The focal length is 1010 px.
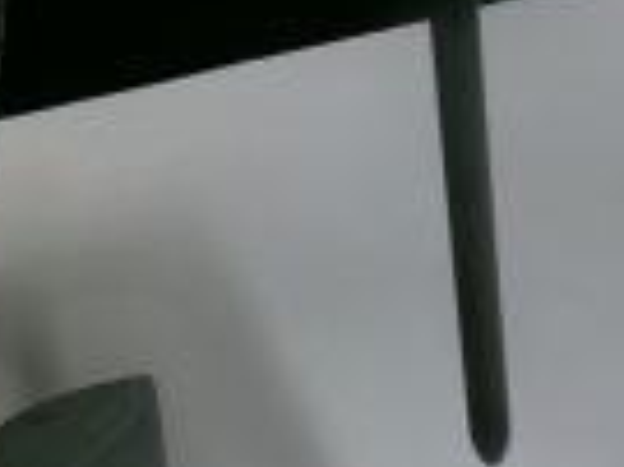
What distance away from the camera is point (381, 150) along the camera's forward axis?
417 mm

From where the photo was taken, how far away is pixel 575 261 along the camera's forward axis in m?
0.32

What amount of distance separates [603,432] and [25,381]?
0.18m

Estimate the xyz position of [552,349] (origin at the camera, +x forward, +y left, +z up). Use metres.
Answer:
(0.284, -0.069, -0.033)

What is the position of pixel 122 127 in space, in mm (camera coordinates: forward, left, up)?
(495, 82, 47)

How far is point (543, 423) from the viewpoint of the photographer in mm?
259

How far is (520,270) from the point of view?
12.70 inches

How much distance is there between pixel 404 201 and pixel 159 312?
95mm

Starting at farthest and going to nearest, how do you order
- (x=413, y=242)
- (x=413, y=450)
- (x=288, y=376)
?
1. (x=413, y=242)
2. (x=288, y=376)
3. (x=413, y=450)

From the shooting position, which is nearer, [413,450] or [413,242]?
[413,450]

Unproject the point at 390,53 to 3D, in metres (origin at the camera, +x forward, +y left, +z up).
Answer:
(0.505, -0.040, 0.087)

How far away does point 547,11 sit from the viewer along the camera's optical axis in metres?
0.51

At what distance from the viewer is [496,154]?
1.290 feet

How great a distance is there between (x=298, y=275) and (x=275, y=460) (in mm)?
89

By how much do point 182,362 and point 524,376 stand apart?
108mm

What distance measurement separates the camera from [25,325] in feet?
1.19

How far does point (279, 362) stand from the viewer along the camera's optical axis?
0.31 m

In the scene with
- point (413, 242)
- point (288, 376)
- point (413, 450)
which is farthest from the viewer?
point (413, 242)

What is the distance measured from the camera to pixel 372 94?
0.47 metres

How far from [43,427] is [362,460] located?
0.19m

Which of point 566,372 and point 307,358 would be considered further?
point 307,358

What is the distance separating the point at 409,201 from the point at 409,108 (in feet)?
0.27
